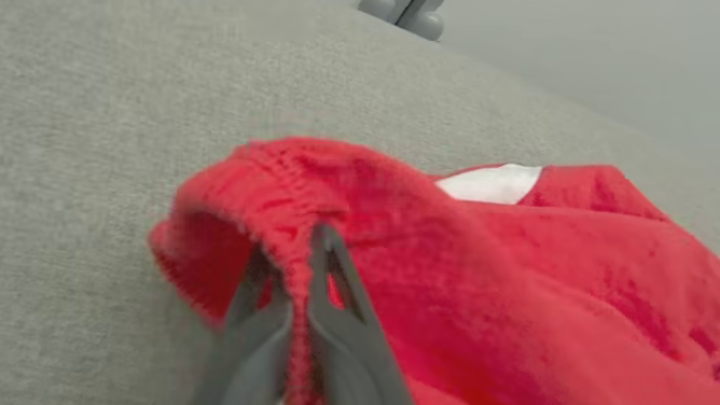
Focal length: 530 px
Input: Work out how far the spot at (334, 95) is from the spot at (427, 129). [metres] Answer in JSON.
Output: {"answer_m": 0.053}
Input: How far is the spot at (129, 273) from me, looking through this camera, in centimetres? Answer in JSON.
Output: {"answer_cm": 16.2}
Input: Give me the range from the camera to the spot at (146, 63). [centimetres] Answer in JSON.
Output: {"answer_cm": 21.6}
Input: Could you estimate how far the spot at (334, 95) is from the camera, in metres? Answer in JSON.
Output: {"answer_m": 0.262}
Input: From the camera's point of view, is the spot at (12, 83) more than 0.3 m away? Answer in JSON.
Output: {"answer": false}
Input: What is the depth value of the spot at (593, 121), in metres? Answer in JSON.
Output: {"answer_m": 0.395}
